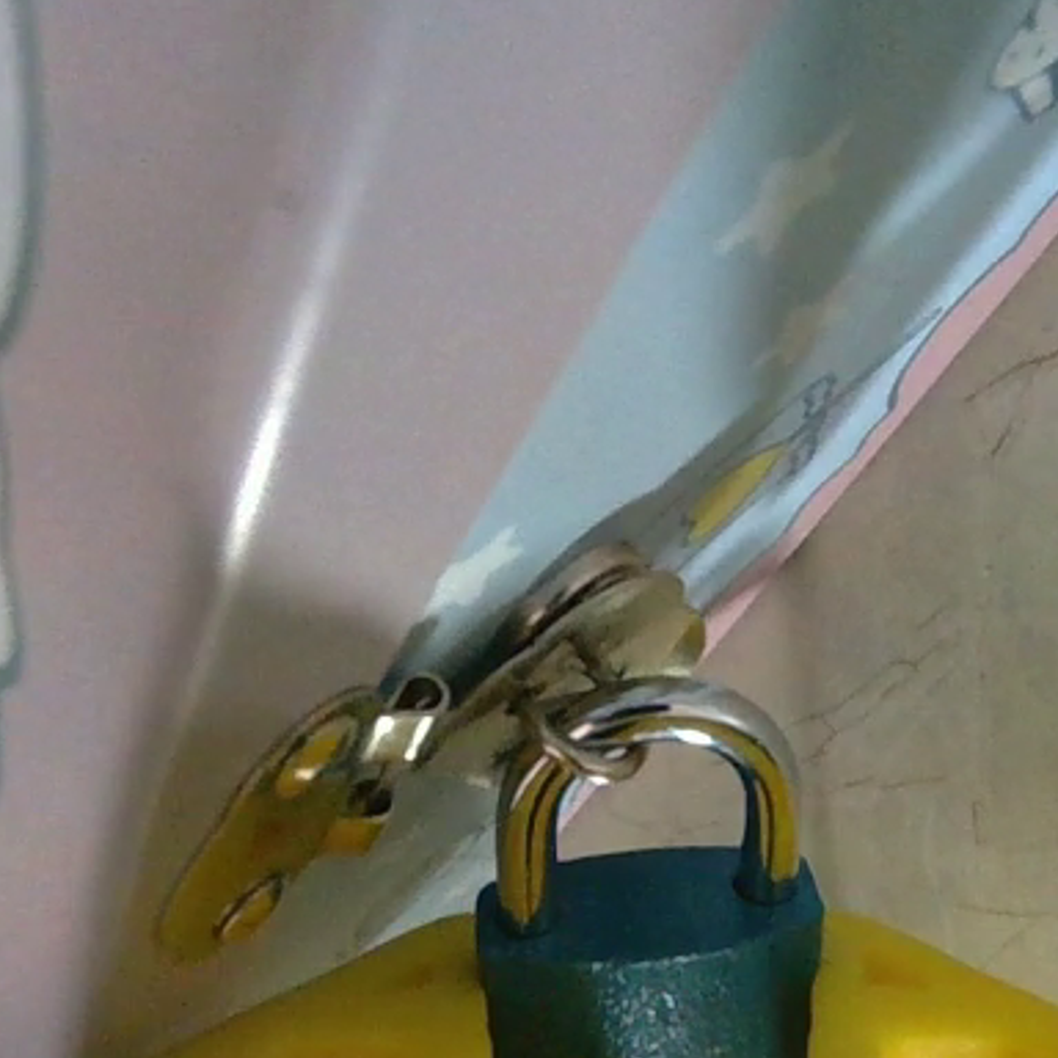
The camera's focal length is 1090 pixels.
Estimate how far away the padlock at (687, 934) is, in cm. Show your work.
Real size: about 2.4 cm
Opposite edges: (478, 934), (819, 934)
Apparent size = 819 - 478 = 341 px
Distance from the camera = focal length * real size / apparent size = 1090 * 2.4 / 341 = 7.7 cm
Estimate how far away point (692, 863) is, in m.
0.085
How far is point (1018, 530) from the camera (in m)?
0.095
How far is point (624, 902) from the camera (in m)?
0.078
